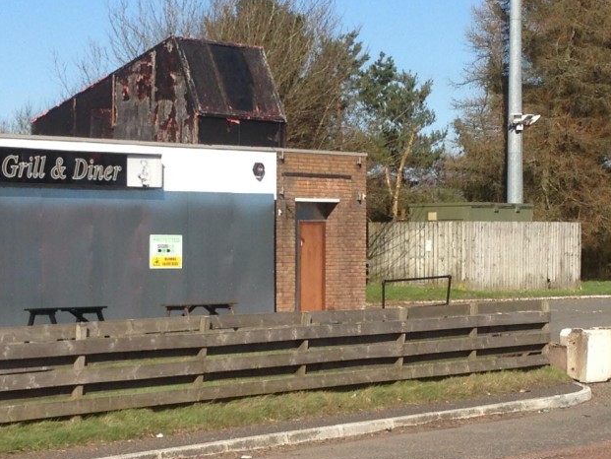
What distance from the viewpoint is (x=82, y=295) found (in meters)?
23.2

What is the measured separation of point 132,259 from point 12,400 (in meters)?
12.2

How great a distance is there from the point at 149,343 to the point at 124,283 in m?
11.3

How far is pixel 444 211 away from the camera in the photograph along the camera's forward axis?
3903cm

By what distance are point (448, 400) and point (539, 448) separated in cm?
276

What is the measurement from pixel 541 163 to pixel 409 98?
1854 cm

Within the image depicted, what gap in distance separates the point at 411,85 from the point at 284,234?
43.1m

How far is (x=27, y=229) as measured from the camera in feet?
73.8

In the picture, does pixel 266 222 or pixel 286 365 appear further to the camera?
pixel 266 222

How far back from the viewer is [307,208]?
2700 centimetres

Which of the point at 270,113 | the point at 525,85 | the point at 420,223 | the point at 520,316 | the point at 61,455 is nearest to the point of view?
the point at 61,455

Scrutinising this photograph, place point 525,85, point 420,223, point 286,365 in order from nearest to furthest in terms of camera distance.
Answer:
1. point 286,365
2. point 420,223
3. point 525,85

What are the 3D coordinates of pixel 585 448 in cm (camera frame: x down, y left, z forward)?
(224, -287, 1212)

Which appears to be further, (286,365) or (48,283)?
(48,283)

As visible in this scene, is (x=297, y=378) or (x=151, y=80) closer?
(x=297, y=378)

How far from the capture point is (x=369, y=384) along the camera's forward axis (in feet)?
48.3

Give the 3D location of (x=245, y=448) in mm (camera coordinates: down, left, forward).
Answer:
(2200, 603, 11827)

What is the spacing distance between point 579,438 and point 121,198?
43.3 feet

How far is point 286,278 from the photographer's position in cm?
2633

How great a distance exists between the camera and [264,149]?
25820 mm

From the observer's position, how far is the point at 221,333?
13401mm

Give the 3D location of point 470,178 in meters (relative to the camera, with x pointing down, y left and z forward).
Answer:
(-2.23, -7.29, 52.37)

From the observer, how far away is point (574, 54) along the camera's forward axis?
166 ft
